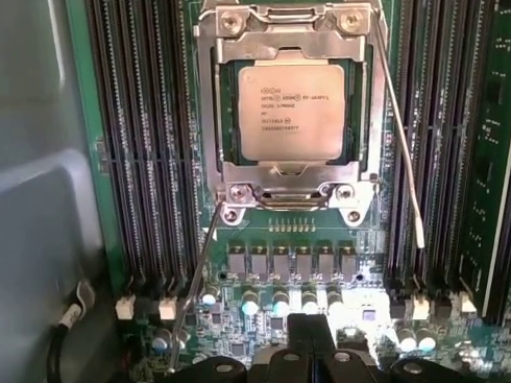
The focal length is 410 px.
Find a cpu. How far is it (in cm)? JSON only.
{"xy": [290, 109], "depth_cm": 16.6}
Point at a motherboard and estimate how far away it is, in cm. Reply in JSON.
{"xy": [288, 267], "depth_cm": 19.1}
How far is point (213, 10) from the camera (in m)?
0.159
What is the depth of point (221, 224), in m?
0.193
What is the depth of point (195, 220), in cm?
19.1
